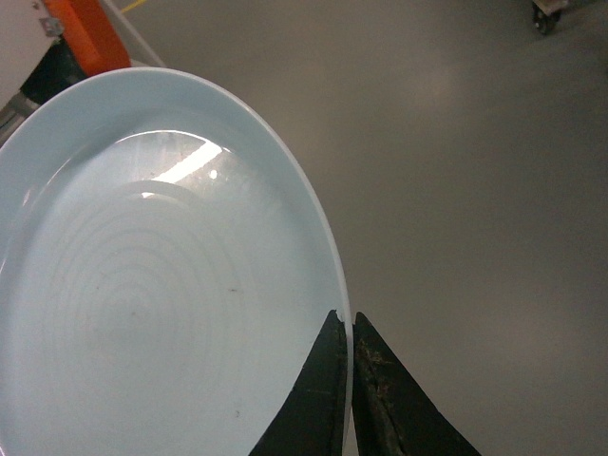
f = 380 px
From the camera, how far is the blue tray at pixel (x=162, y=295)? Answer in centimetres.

About 13.6 centimetres.

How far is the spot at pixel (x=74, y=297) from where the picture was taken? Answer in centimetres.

About 15.3 centimetres.

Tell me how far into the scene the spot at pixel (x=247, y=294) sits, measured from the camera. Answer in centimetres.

About 12.5 centimetres.

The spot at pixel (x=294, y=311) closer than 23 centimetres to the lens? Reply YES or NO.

YES.

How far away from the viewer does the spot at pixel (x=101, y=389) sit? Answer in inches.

About 5.5 inches.

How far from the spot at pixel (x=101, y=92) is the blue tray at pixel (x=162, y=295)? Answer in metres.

About 0.080 metres.

